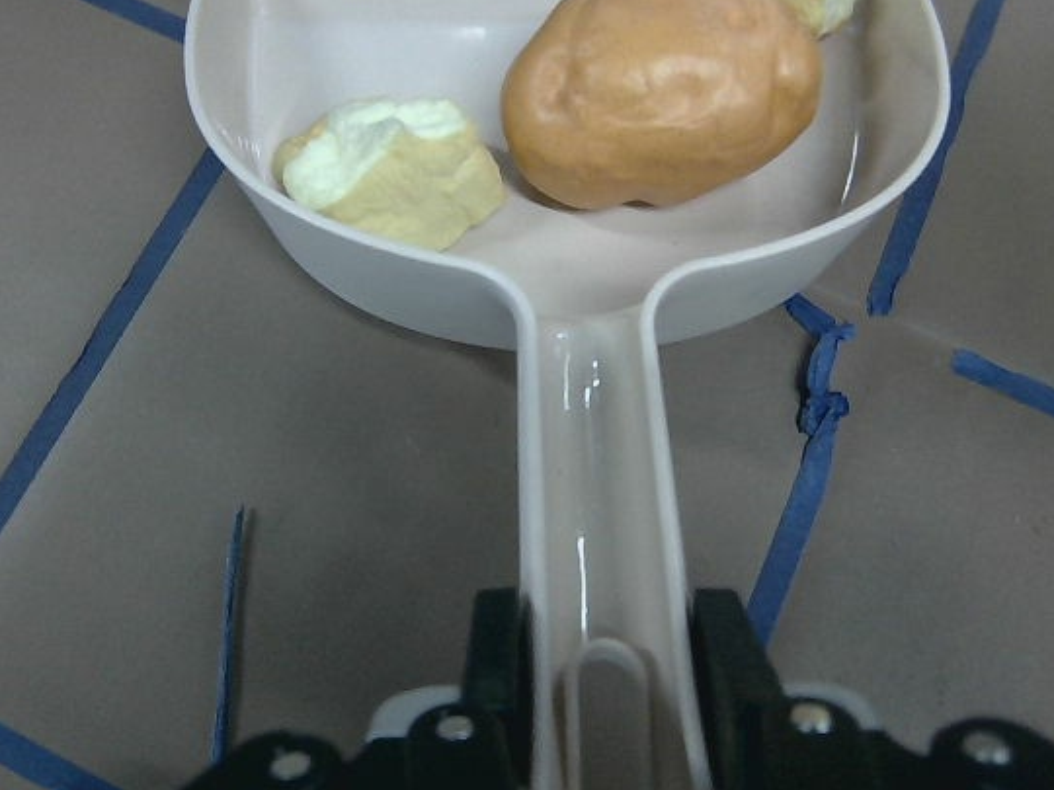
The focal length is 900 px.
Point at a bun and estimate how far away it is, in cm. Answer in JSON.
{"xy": [666, 80], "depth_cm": 22.4}
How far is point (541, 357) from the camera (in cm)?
18.4
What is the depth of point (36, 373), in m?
0.309
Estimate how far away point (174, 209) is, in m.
0.326
